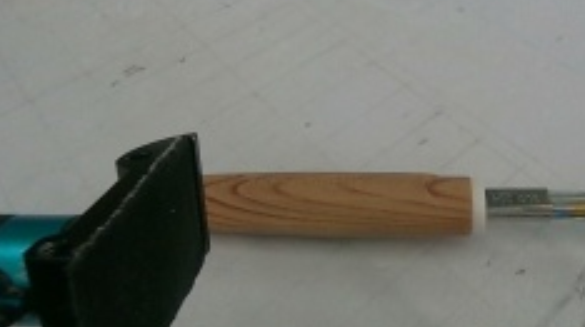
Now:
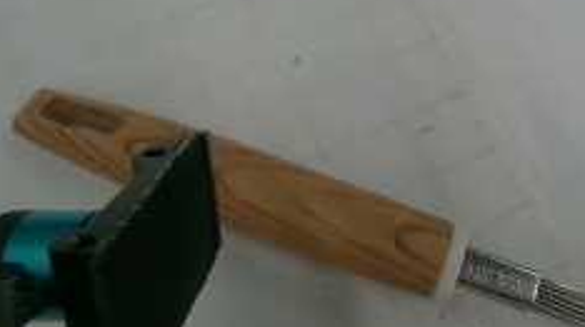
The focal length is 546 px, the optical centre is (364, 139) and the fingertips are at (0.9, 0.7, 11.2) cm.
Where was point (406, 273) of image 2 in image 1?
[446, 211]
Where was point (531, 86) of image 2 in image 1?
[489, 95]
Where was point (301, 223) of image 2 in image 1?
[351, 200]
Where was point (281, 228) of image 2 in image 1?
[336, 210]
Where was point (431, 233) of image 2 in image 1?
[453, 180]
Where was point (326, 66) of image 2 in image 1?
[331, 122]
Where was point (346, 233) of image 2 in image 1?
[390, 196]
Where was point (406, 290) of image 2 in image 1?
[451, 235]
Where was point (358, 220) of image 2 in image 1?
[395, 185]
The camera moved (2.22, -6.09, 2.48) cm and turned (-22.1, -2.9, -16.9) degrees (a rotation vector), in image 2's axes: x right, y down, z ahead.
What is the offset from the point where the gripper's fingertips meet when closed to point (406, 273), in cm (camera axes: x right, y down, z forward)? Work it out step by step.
Match in image 1: (446, 211)
Lens distortion: small
With the camera's turn undone = (446, 211) rotated by (22.1, 2.9, 16.9) degrees = (482, 26)
Disparity in y = 26 − 273 = -247 px
Pixels from centre = 26 − 139 = -113 px
Depth = (focal length × move down − pixels from centre × move ahead) ÷ disparity = (546 × (-6.09) − (-113) × 2.48) ÷ (-247) = (-3325.14 − (-280.24)) ÷ (-247) = -3044.9 ÷ (-247) = 12.3 cm
Right of the camera = (x − centre x) × depth ÷ focal length = (406 − 364) × 12.3 ÷ 546 = 0.9 cm
Down from the camera = (y − centre y) × depth ÷ focal length = (273 − 139) × 12.3 ÷ 546 = 3.0 cm
Offset = (right, down, depth) − fingertips = (0.9, 3.0, 12.3) − (0.9, 0.7, 11.2) = (0.0, 2.3, 1.1) cm
Between the fingers? no
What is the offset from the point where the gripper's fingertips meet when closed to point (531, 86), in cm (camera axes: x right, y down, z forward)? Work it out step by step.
Match in image 1: (489, 95)
Lens distortion: small
With the camera's turn undone = (489, 95) rotated by (22.1, 2.9, 16.9) degrees = (574, -85)
Disparity in y = -85 − 86 = -171 px
Pixels from centre = -85 − 139 = -224 px
Depth = (focal length × move down − pixels from centre × move ahead) ÷ disparity = (546 × (-6.09) − (-224) × 2.48) ÷ (-171) = (-3325.14 − (-555.52)) ÷ (-171) = -2769.62 ÷ (-171) = 16.2 cm
Right of the camera = (x − centre x) × depth ÷ focal length = (531 − 364) × 16.2 ÷ 546 = 5.0 cm
Down from the camera = (y − centre y) × depth ÷ focal length = (86 − 139) × 16.2 ÷ 546 = -1.6 cm
Offset = (right, down, depth) − fingertips = (5.0, -1.6, 16.2) − (0.9, 0.7, 11.2) = (4.1, -2.3, 5.0) cm
Between the fingers? no
